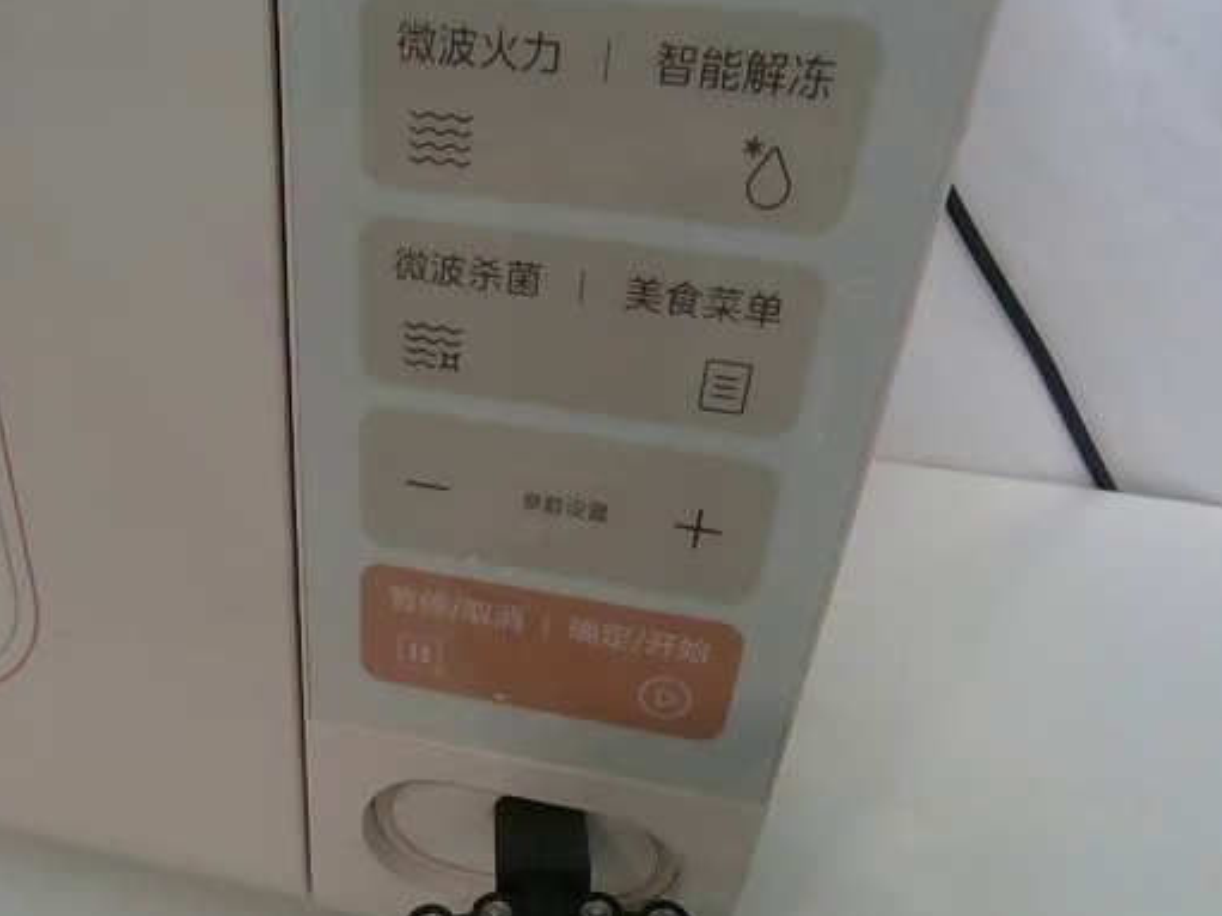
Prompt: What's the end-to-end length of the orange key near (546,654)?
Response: approximately 59 millimeters

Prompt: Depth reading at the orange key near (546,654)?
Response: approximately 145 millimeters

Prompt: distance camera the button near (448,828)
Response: approximately 171 millimeters

